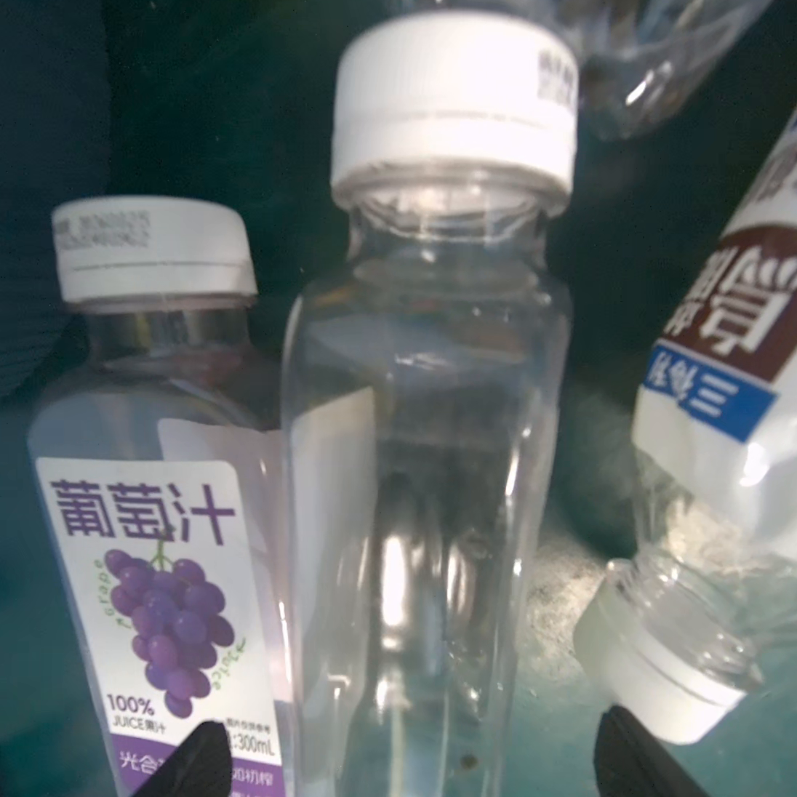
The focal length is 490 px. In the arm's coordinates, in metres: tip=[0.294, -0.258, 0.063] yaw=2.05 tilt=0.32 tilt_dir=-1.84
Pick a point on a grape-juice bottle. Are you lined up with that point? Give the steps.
Grape-juice bottle: at (160, 554)
Going straight down, the gripper lands at: (442, 596)
Offset right in the image ≈ -0.059 m
Offset up in the image ≈ 0.026 m
Image right, in the arm's axes = (cos(yaw), sin(yaw)) = (cos(2.05), sin(2.05)) = (-0.461, 0.887)
Image up, in the arm's axes = (-sin(yaw), cos(yaw)) = (-0.887, -0.461)
Move = offset right × image right + offset up × image up = -0.059 × (-0.461, 0.887) + 0.026 × (-0.887, -0.461) = (0.004, -0.064) m
New position = tip + move = (0.294, -0.258) + (0.004, -0.064) = (0.298, -0.322) m
Length of the move = √(0.004² + (-0.064)²) = 0.064 m
Lined up (within 0.02 m)? 0.064 ≥ 0.02, so no
